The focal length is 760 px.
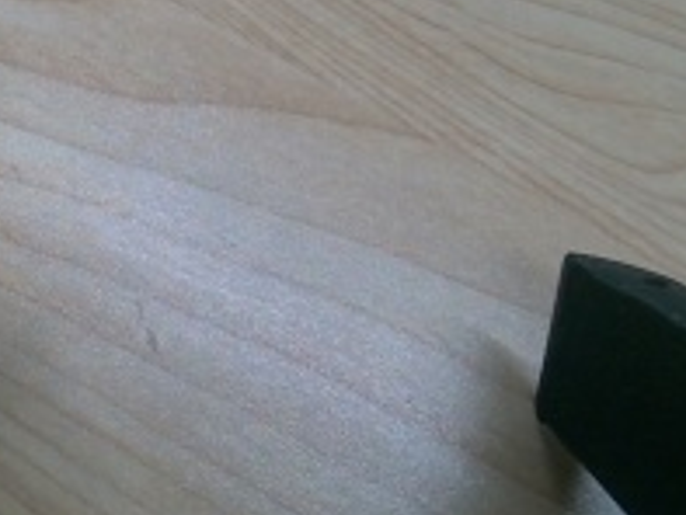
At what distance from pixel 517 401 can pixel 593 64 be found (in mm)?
62

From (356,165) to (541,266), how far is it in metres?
0.030

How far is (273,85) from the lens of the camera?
124 mm

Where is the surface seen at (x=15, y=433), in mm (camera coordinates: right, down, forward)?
(-42, 23, 92)

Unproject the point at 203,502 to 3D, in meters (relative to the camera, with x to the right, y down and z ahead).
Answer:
(-0.018, 0.031, 0.094)

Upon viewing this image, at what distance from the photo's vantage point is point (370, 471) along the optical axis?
0.100 m

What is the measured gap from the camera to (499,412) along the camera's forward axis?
107mm

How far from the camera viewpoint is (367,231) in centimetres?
11.5

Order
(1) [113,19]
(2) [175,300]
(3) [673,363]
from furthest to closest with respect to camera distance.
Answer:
(1) [113,19] > (2) [175,300] > (3) [673,363]

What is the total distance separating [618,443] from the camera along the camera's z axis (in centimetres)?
7.6

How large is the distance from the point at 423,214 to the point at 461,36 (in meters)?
0.037

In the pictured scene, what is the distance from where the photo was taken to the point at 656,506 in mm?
71

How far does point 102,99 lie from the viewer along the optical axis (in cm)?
11.7

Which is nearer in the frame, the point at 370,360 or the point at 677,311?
the point at 677,311

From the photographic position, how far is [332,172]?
0.389 ft

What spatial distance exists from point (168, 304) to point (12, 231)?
0.084ft

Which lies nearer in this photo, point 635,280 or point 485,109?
point 635,280

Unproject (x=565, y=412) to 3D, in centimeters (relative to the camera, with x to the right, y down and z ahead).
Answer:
(2.6, 1.9, 10.0)

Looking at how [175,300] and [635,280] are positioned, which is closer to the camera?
[635,280]

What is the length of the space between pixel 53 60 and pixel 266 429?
0.228 feet

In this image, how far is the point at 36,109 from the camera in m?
0.114

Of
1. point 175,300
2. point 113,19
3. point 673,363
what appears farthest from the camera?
point 113,19
